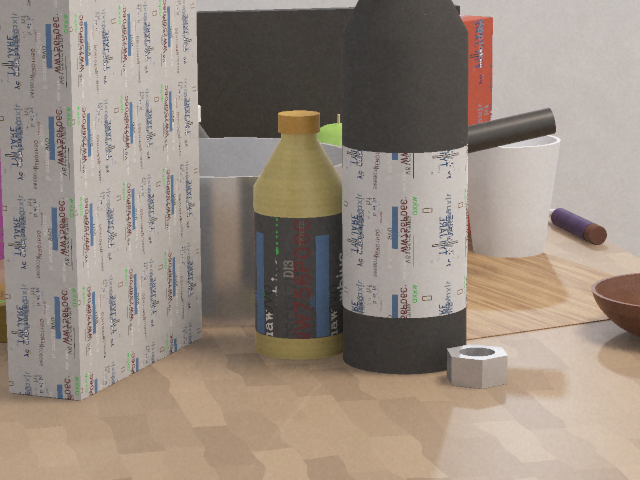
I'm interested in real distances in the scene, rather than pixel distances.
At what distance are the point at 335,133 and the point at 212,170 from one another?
0.423m

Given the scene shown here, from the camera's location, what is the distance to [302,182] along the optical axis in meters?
1.479

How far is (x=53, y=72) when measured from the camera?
136.1 cm

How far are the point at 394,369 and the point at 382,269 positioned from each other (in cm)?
7.1

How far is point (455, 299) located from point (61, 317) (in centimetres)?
27.5

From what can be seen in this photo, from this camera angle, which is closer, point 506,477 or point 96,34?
point 506,477

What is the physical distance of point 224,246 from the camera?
5.204 ft

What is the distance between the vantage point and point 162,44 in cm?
147.3

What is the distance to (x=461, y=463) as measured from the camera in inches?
49.60

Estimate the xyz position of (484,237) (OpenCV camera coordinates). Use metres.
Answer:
(0.144, -0.002, 1.844)

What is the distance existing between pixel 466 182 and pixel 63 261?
0.287m

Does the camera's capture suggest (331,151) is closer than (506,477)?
No

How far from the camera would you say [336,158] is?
1.719 m

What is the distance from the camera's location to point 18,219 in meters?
1.391

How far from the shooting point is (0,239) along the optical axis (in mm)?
1847

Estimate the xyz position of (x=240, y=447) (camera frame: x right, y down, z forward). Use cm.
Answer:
(-4.9, 12.8, 129.5)
